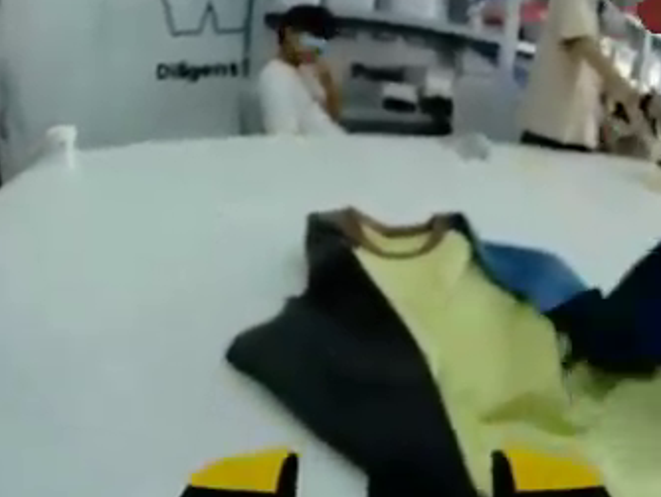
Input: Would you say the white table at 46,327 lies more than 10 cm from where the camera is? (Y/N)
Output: Y
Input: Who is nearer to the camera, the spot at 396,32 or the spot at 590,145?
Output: spot at 590,145
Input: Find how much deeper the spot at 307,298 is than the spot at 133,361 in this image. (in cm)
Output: 6.0
